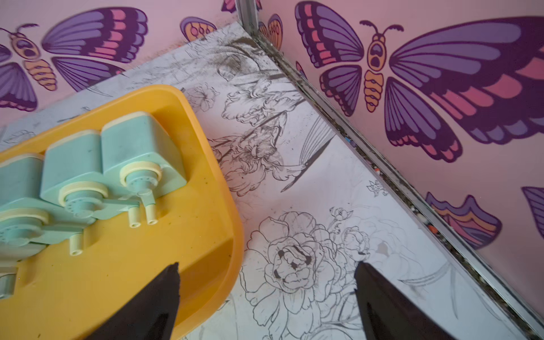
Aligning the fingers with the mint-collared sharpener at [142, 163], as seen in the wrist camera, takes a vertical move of 0.7 centimeters up.
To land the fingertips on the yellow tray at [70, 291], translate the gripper 22.0 centimeters left, 12.3 centimeters down and 6.8 centimeters forward.
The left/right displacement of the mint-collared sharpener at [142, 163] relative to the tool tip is 12.3 centimeters left.
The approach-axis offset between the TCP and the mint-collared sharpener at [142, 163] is 10.5 centimeters.
